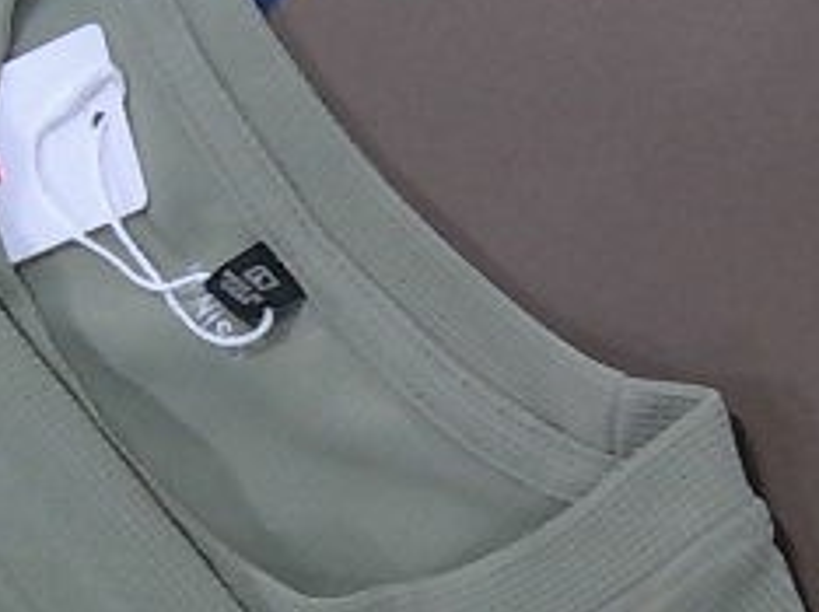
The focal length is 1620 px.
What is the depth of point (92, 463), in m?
0.327
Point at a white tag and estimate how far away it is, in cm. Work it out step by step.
Position in the image: (43, 183)
Edges: (14, 58), (87, 232)
Span in pixels = sqrt((87 - 14)^2 + (232 - 58)^2) = 189 px
Physical span ≈ 4.0 cm
Distance = focal length * physical span / span in pixels = 1620 * 4.0 / 189 = 34.3 cm
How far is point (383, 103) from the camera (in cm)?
30.3
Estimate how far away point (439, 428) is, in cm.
30.0
